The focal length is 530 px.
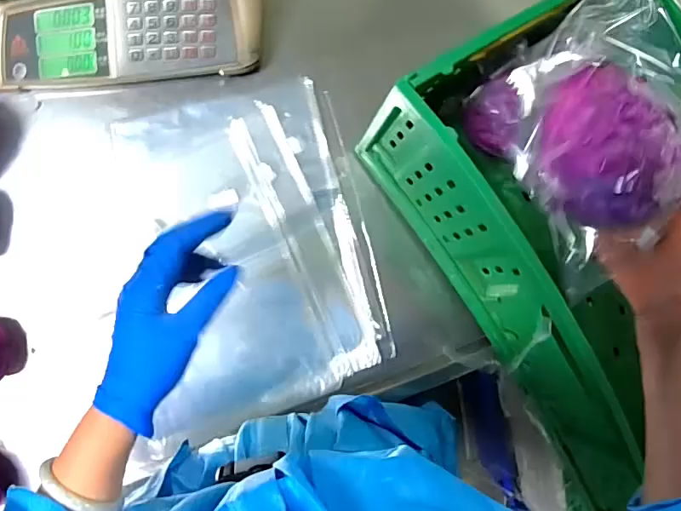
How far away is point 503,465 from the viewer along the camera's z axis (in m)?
1.222

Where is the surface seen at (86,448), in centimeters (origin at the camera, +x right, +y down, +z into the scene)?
(-17.2, 12.8, 30.8)

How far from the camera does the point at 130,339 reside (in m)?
0.330

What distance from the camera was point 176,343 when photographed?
332 millimetres

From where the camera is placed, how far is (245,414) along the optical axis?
2.019 ft

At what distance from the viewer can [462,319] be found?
69.9 centimetres

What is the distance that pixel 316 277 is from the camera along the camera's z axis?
62.0cm

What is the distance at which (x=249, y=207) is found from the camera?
59.4 centimetres

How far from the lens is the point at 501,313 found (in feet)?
1.845

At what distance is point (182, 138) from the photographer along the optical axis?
23.63 inches
